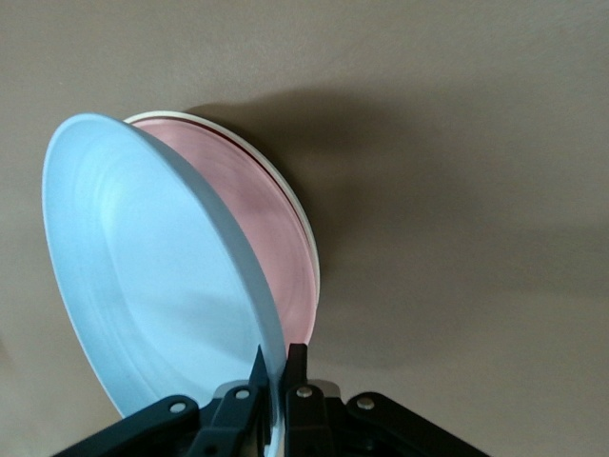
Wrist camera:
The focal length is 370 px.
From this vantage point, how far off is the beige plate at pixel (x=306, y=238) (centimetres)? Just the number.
23.1

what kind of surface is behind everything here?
a plain greyish-beige surface

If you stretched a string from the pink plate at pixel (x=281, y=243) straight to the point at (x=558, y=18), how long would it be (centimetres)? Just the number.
17.7

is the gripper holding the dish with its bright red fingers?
The gripper's fingers are black, not red.

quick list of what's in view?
blue plate, pink plate, off-white plate, black gripper fingers

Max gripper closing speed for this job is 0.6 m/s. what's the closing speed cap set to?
The gripper closing speed is capped at 0.6 m/s.

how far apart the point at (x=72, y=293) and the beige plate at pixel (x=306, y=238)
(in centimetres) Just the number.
15.7

